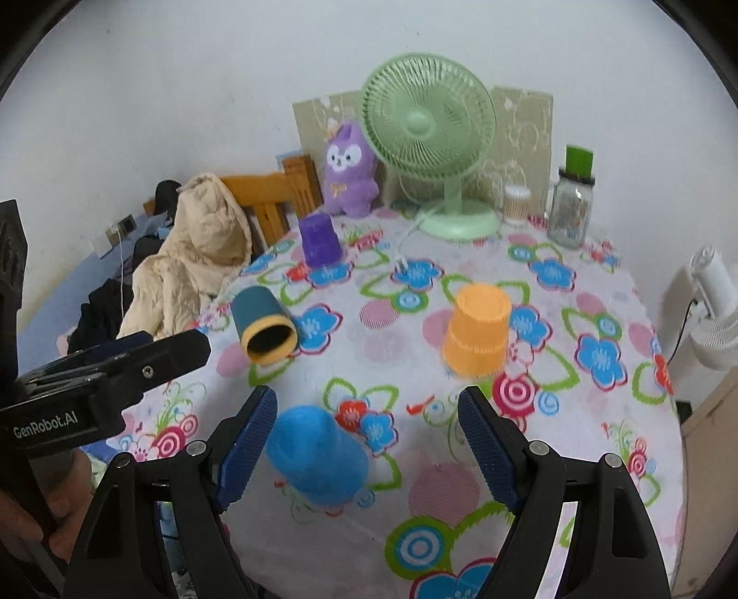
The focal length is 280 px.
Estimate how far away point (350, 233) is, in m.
0.55
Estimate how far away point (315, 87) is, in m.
0.50
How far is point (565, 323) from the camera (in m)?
0.30
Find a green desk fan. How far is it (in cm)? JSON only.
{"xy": [429, 119], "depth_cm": 31.6}
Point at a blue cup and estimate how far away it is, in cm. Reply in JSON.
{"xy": [318, 458], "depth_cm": 15.6}
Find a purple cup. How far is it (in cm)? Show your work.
Position in the image: (321, 248)
Edges: (302, 245), (337, 234)
Size in pixels = sqrt((337 - 302)^2 + (245 - 234)^2) = 37 px
Real size ≈ 5.8 cm
Depth = focal length * real size / size in pixels = 280 * 5.8 / 37 = 43.9 cm
